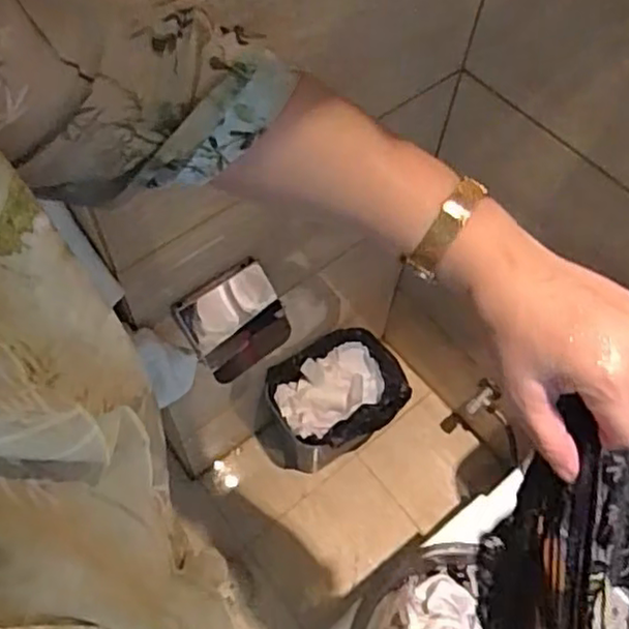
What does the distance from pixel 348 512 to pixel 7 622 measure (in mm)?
1295

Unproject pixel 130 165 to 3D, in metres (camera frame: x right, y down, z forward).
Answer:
(-0.099, -0.081, 0.350)

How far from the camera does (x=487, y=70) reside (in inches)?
33.93

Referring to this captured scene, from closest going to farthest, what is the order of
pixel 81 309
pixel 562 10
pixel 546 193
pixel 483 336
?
1. pixel 81 309
2. pixel 562 10
3. pixel 546 193
4. pixel 483 336

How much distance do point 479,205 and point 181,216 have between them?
1.375ft

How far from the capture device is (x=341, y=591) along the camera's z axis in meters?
1.378

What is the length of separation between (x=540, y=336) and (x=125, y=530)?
0.219 m

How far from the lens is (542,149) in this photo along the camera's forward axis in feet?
2.862

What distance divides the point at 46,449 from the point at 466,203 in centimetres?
24.8

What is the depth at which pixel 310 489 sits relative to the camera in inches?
57.43

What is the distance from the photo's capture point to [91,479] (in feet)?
0.826

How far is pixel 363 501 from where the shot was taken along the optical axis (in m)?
1.467

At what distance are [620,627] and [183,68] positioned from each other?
37.5 centimetres

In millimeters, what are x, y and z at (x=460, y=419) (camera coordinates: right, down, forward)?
(314, 218, 1502)

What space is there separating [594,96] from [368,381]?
0.720m

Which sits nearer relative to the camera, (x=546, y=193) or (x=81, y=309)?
(x=81, y=309)

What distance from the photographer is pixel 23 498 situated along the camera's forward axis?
0.743 feet

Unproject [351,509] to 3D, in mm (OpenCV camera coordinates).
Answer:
(74, 395, 1454)

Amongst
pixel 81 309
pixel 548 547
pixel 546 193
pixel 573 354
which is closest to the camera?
pixel 81 309

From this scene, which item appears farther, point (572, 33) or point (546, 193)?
point (546, 193)

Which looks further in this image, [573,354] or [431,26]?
[431,26]

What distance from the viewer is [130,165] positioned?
35.0 cm

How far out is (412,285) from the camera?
145.8 cm
